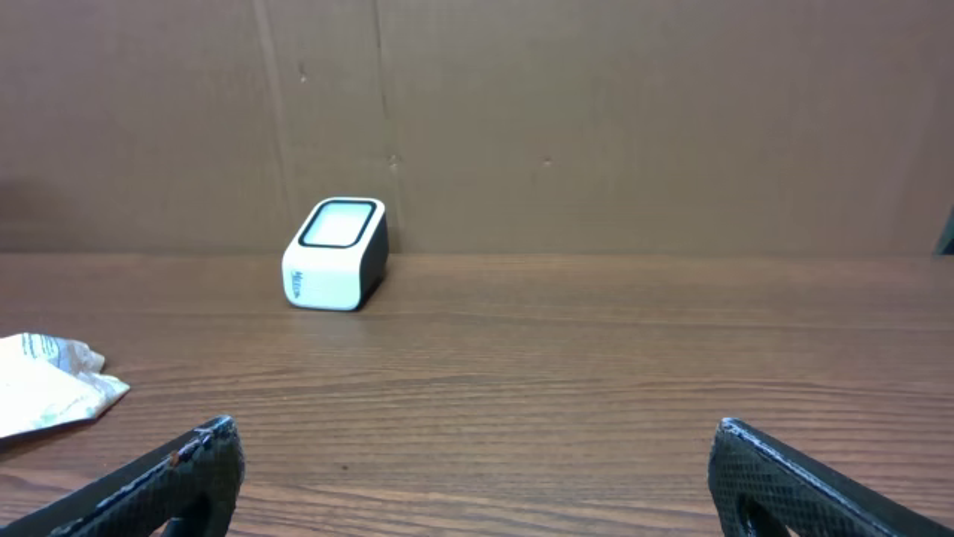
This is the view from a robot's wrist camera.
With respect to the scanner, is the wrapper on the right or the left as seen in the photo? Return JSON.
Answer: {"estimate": "left"}
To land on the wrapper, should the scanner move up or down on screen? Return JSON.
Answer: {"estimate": "down"}
